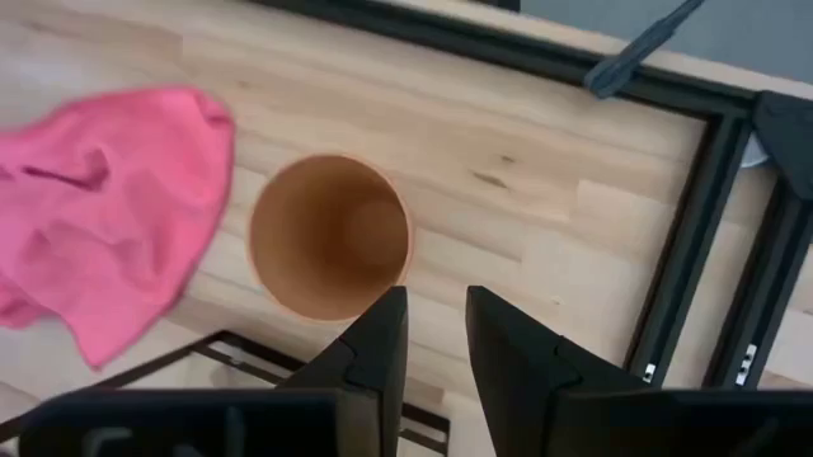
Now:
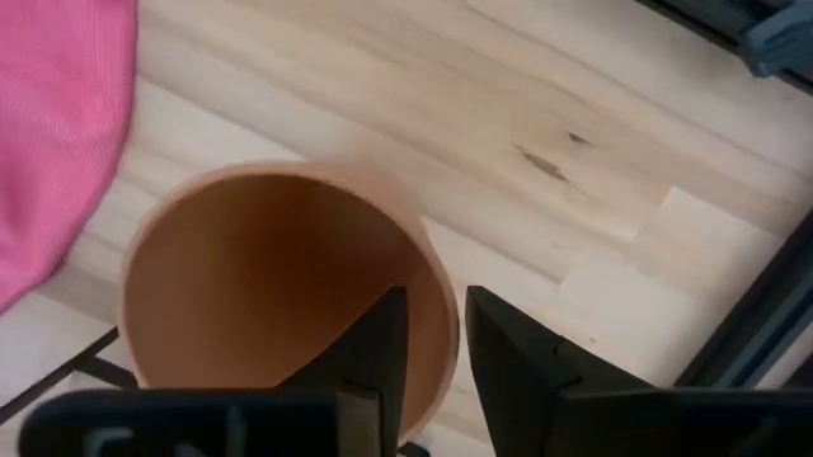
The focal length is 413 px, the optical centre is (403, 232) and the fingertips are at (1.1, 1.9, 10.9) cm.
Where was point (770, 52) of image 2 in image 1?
[599, 85]
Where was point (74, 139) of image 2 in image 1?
[196, 205]
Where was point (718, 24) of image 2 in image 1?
[569, 77]
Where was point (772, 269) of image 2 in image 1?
[672, 227]
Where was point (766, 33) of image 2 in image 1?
[592, 76]
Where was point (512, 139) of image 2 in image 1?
[466, 166]
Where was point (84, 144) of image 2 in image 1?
[201, 208]
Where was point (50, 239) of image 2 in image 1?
[176, 273]
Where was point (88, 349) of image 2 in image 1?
[202, 341]
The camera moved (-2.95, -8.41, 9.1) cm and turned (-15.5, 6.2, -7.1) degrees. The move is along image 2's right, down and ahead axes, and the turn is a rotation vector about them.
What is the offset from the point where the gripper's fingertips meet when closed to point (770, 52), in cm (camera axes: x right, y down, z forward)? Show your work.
Match in image 1: (599, 85)
Lens distortion: small
With the camera's turn undone = (599, 85) rotated by (15.5, -6.2, 7.1) degrees = (594, -19)
Shift in x = 594 - 770 = -176 px
Pixels from centre = 594 - 403 = 191 px
Depth = (focal length * move right - pixels from centre * move ahead) / shift = (413 * (-2.95) - 191 * 9.1) / (-176) = (-1218.35 - 1738.1) / (-176) = -2956.45 / (-176) = 16.8 cm
Right of the camera ≈ 15.1 cm
Down from the camera ≈ -7.4 cm
Offset = (right, down, depth) - fingertips = (15.1, -7.4, 16.8) - (1.1, 1.9, 10.9) = (14.0, -9.3, 5.9) cm
Between the fingers? no
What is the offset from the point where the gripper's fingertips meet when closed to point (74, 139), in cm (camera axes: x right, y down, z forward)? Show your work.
Match in image 1: (196, 205)
Lens distortion: small
With the camera's turn undone = (196, 205) rotated by (15.5, -6.2, 7.1) degrees = (133, 49)
Shift in y = 49 - 139 = -90 px
Pixels from centre = 49 - 232 = -183 px
Depth = (focal length * move down - pixels from centre * move ahead) / shift = (413 * (-8.41) - (-183) * 9.1) / (-90) = (-3473.33 - (-1665.3)) / (-90) = -1808.03 / (-90) = 20.1 cm
Right of the camera ≈ -16.3 cm
Down from the camera ≈ -4.6 cm
Offset = (right, down, depth) - fingertips = (-16.3, -4.6, 20.1) - (1.1, 1.9, 10.9) = (-17.4, -6.5, 9.2) cm
Between the fingers? no
